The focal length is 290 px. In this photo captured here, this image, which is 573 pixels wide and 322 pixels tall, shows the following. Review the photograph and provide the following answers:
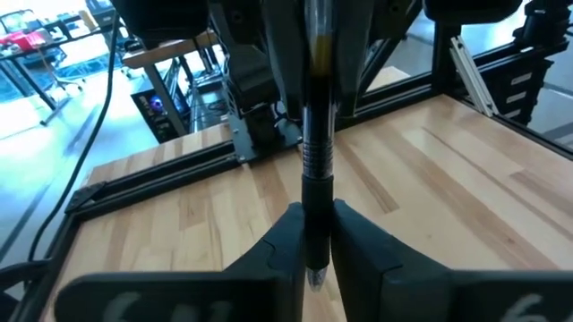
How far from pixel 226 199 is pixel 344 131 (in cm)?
24.7

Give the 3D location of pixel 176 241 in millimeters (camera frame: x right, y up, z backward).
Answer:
(-164, -114, -422)

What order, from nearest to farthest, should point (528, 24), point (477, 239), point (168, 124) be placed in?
point (477, 239)
point (528, 24)
point (168, 124)

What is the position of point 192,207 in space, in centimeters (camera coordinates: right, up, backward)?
(-15.9, -7.2, -47.4)

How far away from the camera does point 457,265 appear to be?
12.01 inches

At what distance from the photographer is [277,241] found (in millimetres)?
72

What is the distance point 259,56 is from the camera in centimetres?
45.2

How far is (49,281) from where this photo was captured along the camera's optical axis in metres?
0.406

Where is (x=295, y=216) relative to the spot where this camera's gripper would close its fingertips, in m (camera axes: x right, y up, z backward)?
(-0.008, 0.003, 0.019)

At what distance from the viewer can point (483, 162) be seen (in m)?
0.409

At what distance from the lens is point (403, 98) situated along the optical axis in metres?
0.556

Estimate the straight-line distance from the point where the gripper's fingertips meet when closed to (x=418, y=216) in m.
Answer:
0.300

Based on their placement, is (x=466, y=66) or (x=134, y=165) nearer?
(x=466, y=66)

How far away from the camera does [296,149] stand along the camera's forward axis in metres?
0.532

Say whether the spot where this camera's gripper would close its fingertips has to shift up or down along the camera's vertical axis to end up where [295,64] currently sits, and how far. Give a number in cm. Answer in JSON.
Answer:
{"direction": "up", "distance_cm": 4.9}

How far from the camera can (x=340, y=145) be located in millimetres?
513

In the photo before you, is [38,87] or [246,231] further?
[38,87]

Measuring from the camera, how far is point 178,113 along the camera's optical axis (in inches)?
81.19

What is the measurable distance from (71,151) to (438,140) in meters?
3.348

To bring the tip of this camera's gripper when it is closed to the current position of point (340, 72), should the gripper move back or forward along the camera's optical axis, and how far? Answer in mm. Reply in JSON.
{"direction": "back", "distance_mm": 25}

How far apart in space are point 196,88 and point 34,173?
65.87 inches

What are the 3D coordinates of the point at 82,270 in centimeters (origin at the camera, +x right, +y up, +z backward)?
(-30.3, -15.7, -42.1)

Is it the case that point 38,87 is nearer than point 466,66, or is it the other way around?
point 466,66

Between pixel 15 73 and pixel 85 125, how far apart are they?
1370 mm

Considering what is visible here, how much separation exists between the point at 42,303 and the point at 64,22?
4240 mm

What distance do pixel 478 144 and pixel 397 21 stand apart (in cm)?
39.1

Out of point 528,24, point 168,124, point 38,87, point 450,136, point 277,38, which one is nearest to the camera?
point 277,38
